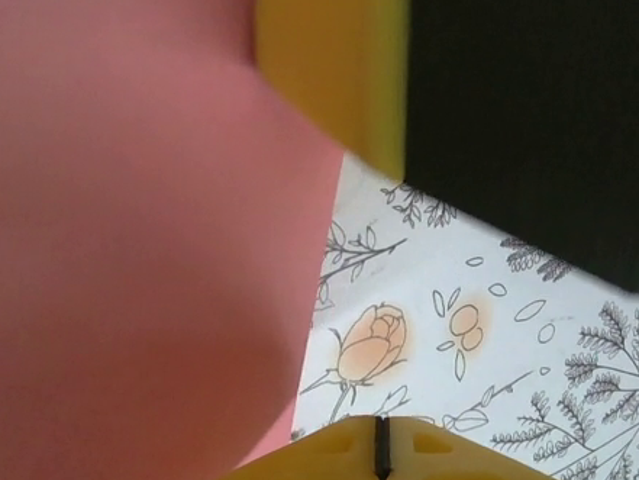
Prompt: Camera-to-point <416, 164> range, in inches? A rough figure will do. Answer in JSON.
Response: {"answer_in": 3}

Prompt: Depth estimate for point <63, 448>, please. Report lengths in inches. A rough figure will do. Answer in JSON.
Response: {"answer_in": 4}

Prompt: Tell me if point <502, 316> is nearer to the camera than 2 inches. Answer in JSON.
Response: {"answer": false}

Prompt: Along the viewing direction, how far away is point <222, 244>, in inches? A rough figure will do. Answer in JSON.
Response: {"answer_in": 4}

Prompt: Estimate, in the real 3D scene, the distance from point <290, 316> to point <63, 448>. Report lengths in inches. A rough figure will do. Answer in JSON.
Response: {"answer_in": 2}

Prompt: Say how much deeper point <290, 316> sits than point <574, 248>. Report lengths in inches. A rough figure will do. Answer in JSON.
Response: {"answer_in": 2}

